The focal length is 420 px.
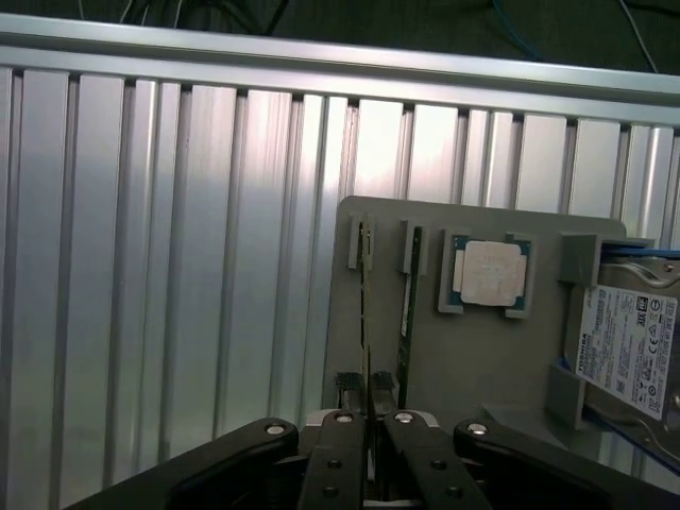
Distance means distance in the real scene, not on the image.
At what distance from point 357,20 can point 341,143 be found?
104.2 cm

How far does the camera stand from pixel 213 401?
303mm

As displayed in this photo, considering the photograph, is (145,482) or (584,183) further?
(584,183)

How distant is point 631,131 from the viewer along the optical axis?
0.988 feet

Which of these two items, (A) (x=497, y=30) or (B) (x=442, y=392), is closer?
(B) (x=442, y=392)

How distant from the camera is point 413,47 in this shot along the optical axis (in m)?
1.165

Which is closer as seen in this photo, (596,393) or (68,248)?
(596,393)

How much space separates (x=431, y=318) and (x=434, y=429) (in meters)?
0.195

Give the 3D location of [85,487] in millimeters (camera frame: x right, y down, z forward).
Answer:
(-187, 168, 305)

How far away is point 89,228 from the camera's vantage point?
11.72 inches

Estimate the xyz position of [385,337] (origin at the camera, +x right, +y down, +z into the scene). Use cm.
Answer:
(3.3, 5.4, 29.6)

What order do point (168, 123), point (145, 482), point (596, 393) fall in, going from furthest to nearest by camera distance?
point (168, 123)
point (596, 393)
point (145, 482)

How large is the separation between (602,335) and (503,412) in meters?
0.087

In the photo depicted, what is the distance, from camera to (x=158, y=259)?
0.983ft

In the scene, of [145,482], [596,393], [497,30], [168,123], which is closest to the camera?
[145,482]

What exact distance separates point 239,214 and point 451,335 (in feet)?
0.569

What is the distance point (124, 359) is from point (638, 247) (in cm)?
35.4

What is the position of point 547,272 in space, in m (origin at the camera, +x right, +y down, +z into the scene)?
(0.148, 0.009, 0.296)

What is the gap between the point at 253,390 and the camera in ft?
0.997

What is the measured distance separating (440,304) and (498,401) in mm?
86

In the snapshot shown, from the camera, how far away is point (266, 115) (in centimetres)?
29.7

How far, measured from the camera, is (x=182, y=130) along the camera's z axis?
30.1cm

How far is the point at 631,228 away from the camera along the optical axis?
0.303 m
